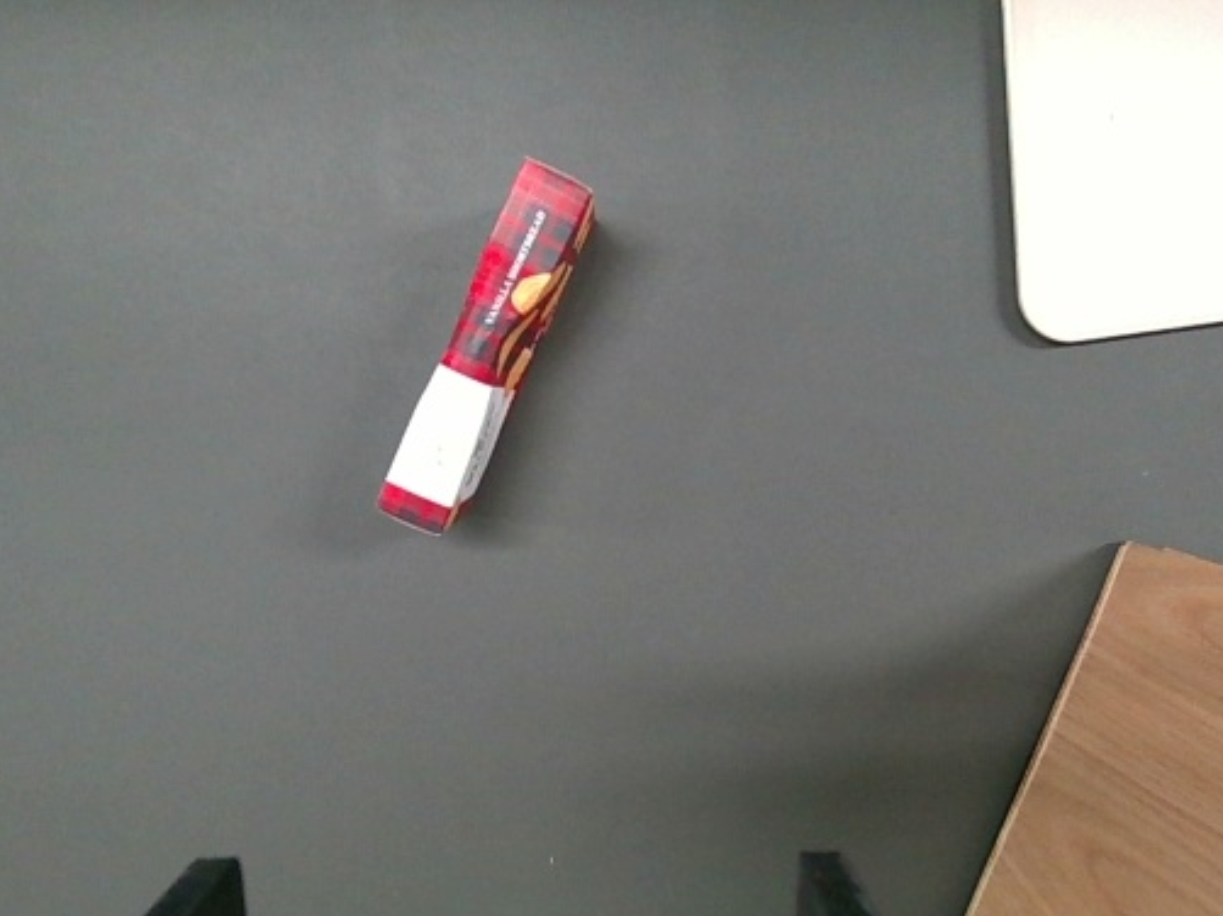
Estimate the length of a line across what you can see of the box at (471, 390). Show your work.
True size ≈ 20.9 cm
Edges: (412, 527), (564, 176)
Size in pixels = √((564 − 412)² + (527 − 176)²) = 382 px
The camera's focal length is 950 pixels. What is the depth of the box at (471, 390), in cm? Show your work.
Depth = focal length × true size ÷ size in pixels = 950 × 20.9 ÷ 382 = 52.0 cm
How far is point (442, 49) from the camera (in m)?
0.588
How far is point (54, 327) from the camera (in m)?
0.617
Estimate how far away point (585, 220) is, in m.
0.532
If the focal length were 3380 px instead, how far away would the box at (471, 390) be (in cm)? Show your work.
Depth = focal length × true size ÷ size in pixels = 3380 × 20.9 ÷ 382 = 184.9 cm
